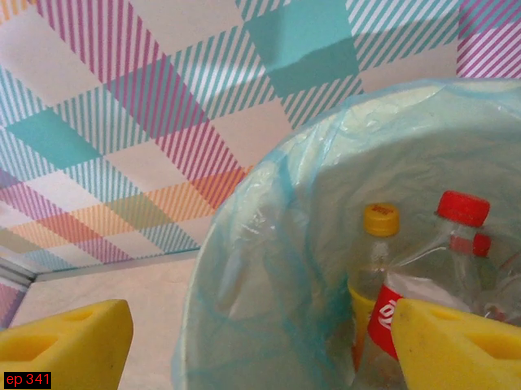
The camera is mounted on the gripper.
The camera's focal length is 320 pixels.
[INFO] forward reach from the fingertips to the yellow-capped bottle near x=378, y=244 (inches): 6.6
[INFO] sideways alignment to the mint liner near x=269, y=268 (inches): right 0.3
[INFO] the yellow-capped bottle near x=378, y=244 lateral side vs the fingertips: right
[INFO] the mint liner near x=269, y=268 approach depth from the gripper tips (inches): 4.5
